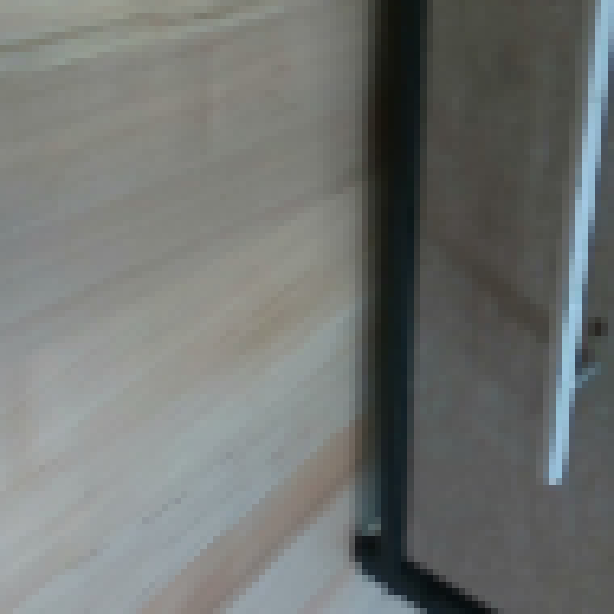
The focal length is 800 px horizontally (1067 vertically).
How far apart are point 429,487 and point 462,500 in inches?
0.80

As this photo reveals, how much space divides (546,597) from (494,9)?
232 millimetres

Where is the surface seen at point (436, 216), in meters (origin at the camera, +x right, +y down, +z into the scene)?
(0.068, -0.036, 0.427)

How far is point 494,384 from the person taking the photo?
426 mm

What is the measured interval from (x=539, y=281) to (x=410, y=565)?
16.2 centimetres

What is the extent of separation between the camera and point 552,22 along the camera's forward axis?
0.371 metres

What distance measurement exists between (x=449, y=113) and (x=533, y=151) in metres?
0.046

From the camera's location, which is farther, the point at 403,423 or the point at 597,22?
the point at 403,423

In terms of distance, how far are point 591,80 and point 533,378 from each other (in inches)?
4.67

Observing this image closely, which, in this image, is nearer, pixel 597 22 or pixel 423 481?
pixel 597 22

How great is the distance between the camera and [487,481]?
1.448 feet

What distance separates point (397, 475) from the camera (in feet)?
1.561

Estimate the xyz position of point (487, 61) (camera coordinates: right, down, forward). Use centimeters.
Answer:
(8.7, -8.8, 39.3)

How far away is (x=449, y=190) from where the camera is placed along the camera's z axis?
42.0 centimetres

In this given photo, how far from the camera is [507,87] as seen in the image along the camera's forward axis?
391mm

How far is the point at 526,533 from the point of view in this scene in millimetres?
433

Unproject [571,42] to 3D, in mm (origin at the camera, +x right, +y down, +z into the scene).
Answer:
(119, -89, 368)

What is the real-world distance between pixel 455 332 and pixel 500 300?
3.1 cm

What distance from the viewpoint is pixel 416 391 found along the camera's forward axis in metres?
0.458

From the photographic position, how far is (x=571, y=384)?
38.4 centimetres
